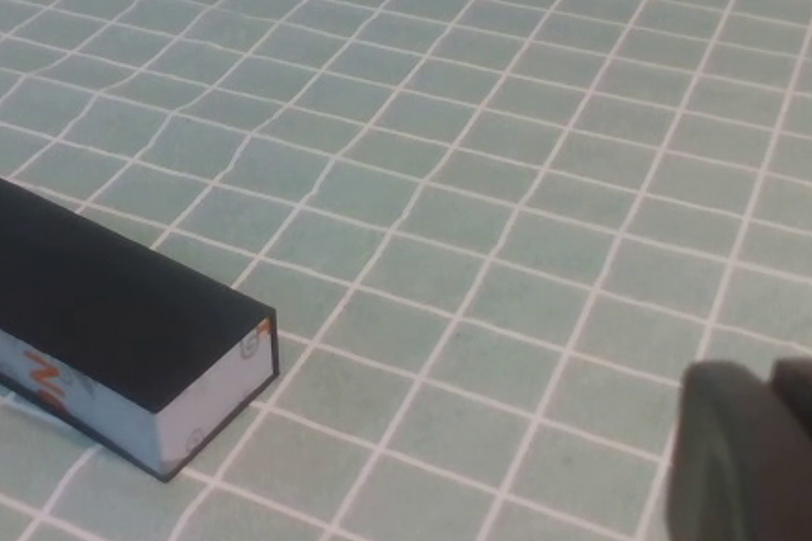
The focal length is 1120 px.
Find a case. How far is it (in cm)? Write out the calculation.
Location: (65, 320)
Edges: (14, 390), (110, 231)
Size in pixels = √((110 − 14)² + (390 − 231)²) = 186 px
Actual size ≈ 7.6 cm
Depth = focal length × actual size ÷ size in pixels = 1120 × 7.6 ÷ 186 = 45.8 cm
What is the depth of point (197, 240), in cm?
54.9
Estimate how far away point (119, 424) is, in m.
0.429
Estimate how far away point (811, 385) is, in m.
0.104
